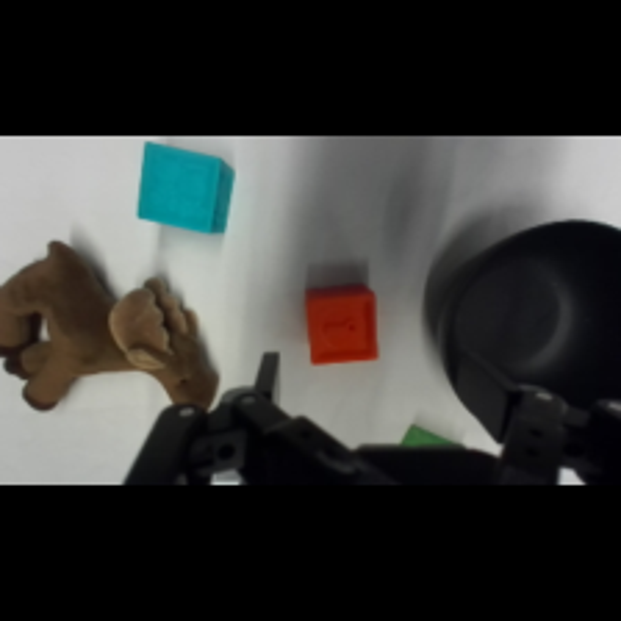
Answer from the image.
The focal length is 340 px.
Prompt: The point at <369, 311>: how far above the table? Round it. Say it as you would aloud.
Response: two inches

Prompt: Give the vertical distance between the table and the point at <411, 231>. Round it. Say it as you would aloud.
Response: zero inches

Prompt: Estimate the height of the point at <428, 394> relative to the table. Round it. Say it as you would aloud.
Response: zero inches

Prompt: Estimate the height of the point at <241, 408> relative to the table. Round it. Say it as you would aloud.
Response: nine inches

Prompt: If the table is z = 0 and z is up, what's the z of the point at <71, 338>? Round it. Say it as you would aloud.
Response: two inches

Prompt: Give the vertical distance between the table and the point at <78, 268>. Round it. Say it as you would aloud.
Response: one inch

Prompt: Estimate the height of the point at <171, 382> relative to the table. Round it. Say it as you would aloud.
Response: two inches

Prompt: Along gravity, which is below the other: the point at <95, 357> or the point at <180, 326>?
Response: the point at <180, 326>

